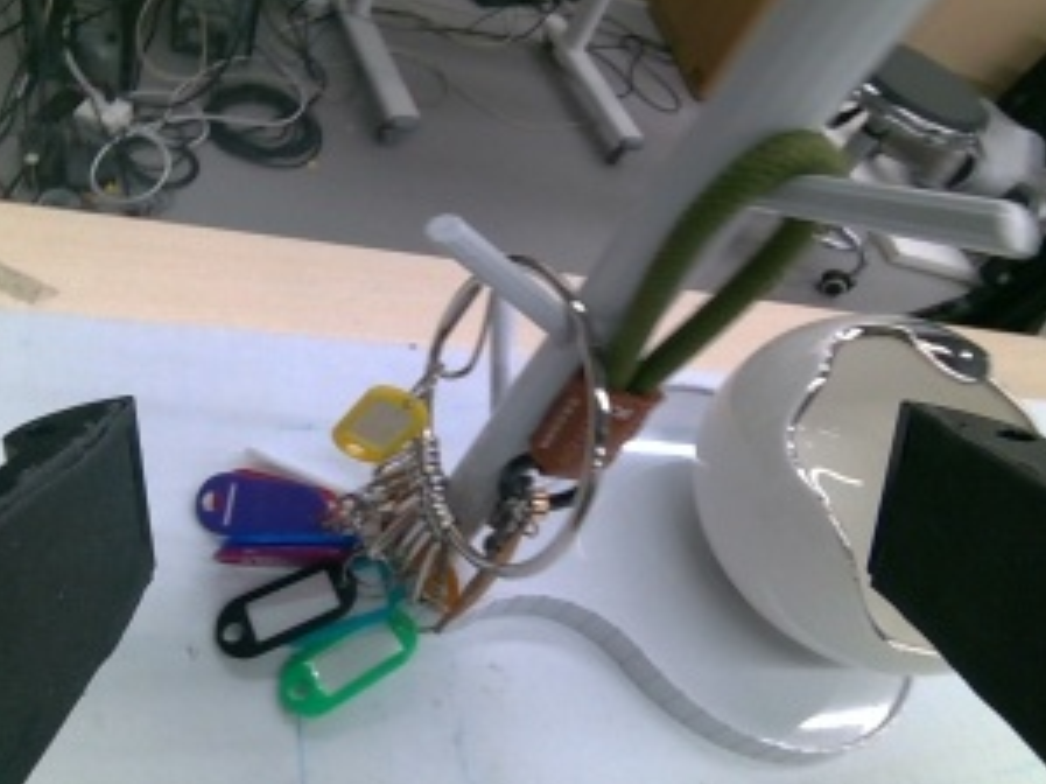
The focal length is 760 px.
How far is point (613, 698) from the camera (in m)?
0.280
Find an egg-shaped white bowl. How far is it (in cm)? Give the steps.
Pixel: (792, 397)
Endpoints: (793, 635), (904, 321)
Span in pixels = √((904 − 793)² + (635 − 321)²) = 333 px
Physical span ≈ 11.8 cm
Depth = focal length × physical span ÷ span in pixels = 760 × 11.8 ÷ 333 = 26.9 cm
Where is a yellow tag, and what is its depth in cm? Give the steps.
Pixel: (386, 421)
Endpoints: (357, 401), (402, 446)
Span in pixels = √((402 − 357)² + (446 − 401)²) = 64 px
Physical span ≈ 2.0 cm
Depth = focal length × physical span ÷ span in pixels = 760 × 2.0 ÷ 64 = 23.8 cm
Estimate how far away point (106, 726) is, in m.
0.222
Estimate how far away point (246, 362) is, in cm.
31.4
